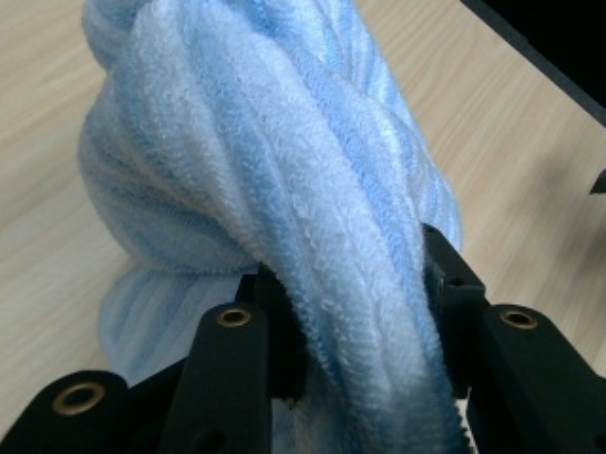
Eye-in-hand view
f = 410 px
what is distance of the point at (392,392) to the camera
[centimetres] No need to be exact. approx. 7 cm
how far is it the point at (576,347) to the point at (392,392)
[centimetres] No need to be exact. approx. 27 cm
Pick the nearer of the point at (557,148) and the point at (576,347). the point at (576,347)
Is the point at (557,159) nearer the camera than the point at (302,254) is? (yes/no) no
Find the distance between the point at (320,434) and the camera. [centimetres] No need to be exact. approx. 8 cm
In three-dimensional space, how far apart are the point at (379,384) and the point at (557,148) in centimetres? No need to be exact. approx. 34 cm
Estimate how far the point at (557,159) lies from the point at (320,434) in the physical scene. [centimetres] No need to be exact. approx. 34 cm
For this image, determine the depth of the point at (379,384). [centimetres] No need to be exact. approx. 7 cm
